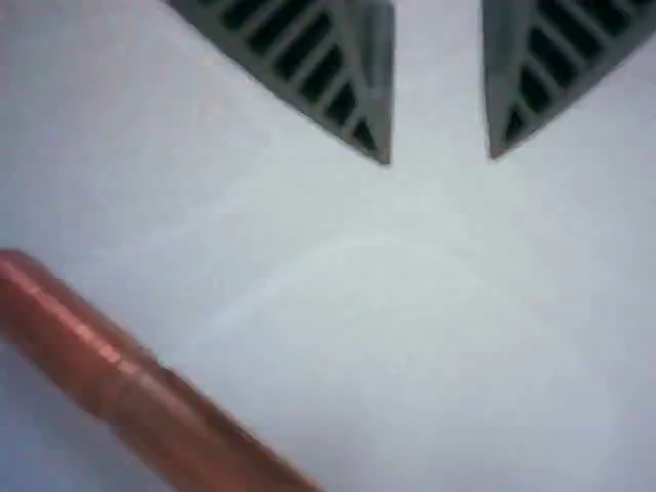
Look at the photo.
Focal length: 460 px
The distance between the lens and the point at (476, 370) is 20cm.
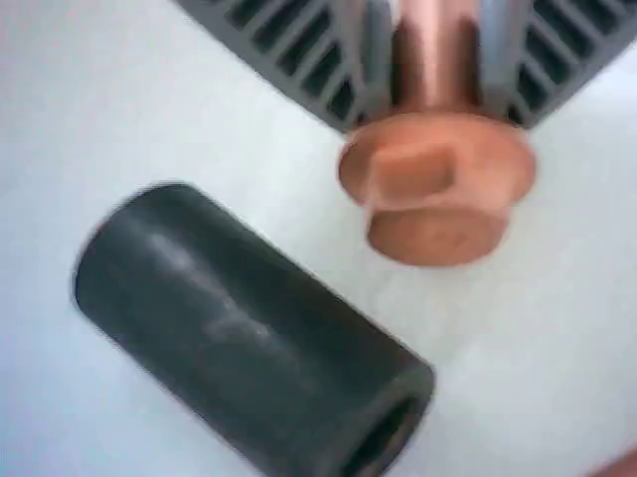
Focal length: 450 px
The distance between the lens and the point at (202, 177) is 11cm.
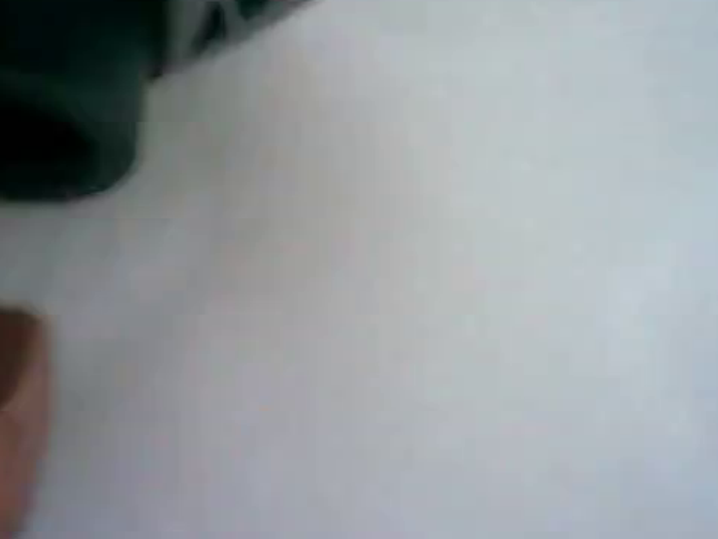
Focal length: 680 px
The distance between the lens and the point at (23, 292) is 14cm.
